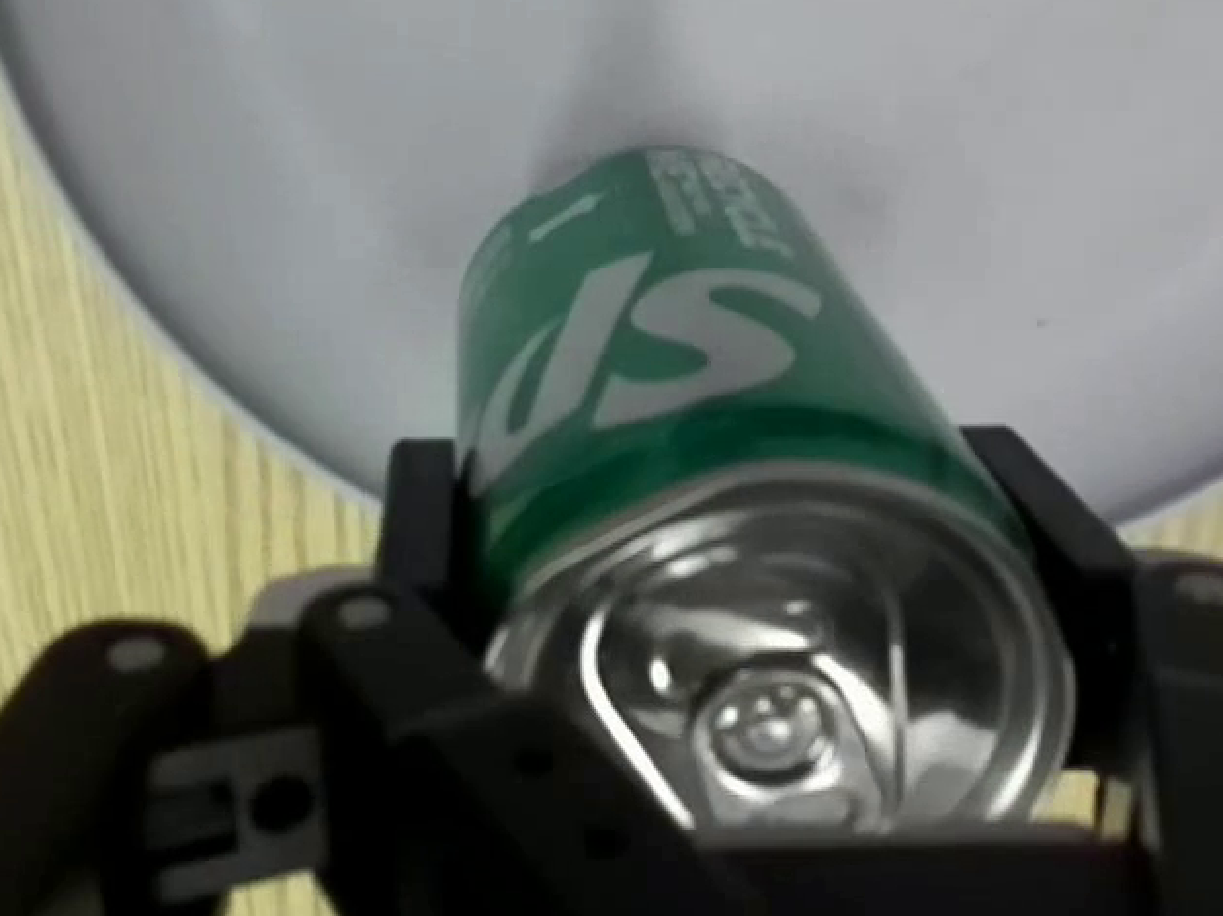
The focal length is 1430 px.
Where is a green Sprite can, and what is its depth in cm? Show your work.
Pixel: (745, 526)
Edges: (473, 527), (975, 463)
Apparent span = √((975 − 473)² + (527 − 463)²) = 506 px
Actual span ≈ 4.9 cm
Distance = focal length × actual span ÷ apparent span = 1430 × 4.9 ÷ 506 = 13.8 cm
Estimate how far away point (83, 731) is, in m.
0.106
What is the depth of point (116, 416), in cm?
25.9
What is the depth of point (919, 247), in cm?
24.4
